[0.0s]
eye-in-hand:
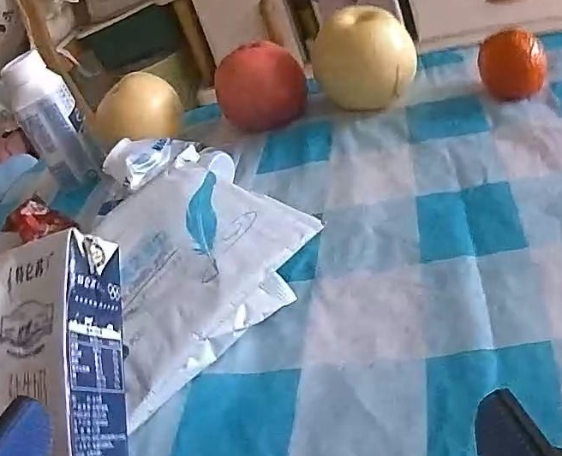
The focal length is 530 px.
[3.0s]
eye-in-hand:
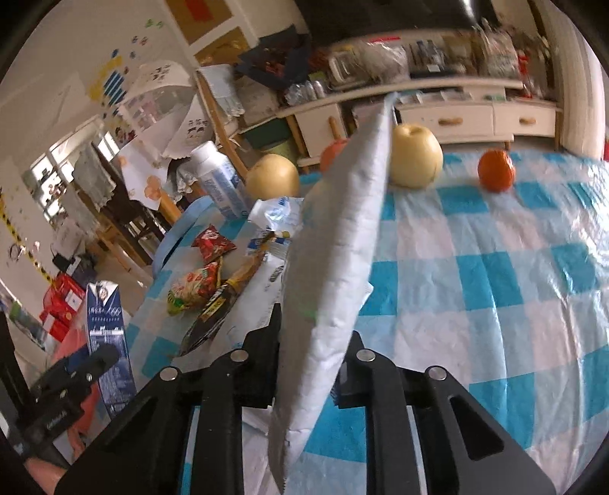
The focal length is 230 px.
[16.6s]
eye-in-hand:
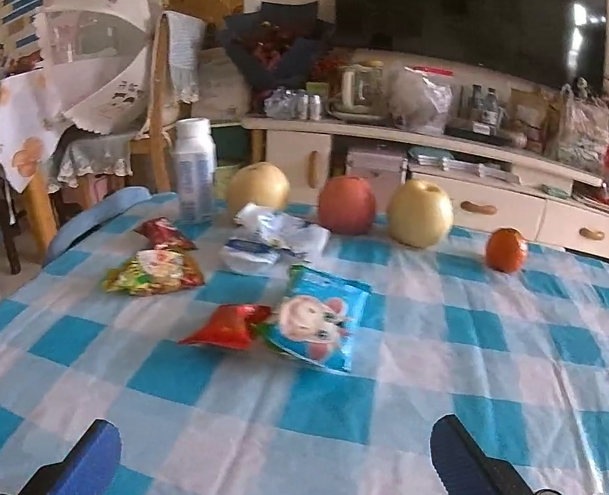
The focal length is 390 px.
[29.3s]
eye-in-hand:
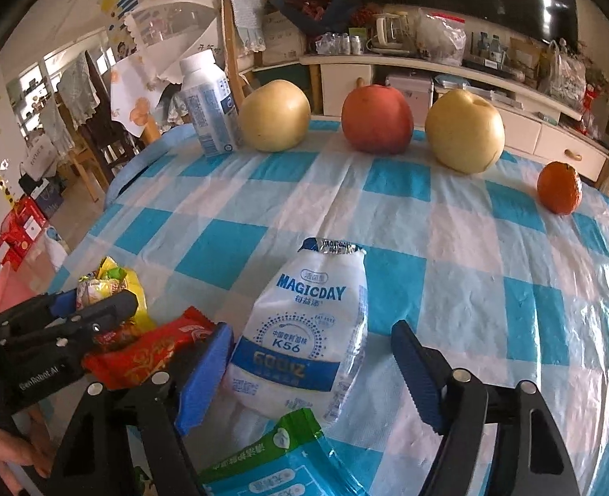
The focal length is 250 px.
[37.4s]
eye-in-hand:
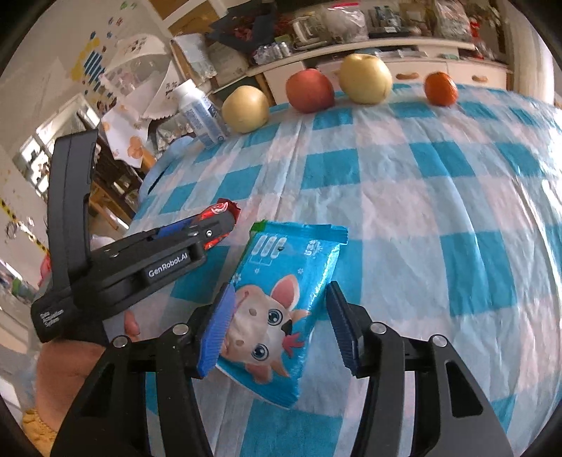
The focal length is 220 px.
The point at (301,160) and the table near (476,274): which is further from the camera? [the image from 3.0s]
point at (301,160)
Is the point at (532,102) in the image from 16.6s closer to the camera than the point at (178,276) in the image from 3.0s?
nope
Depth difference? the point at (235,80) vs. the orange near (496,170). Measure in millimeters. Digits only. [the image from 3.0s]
962
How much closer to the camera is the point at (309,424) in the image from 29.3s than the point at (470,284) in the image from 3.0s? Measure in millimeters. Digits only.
80
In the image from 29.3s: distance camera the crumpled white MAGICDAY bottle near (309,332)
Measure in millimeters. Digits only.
102
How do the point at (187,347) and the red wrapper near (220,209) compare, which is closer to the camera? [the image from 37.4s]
point at (187,347)
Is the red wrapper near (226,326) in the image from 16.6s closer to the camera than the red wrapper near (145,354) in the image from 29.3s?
nope
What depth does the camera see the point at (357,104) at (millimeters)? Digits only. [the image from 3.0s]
1032
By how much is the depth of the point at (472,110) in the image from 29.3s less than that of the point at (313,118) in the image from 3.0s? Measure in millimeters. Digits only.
960
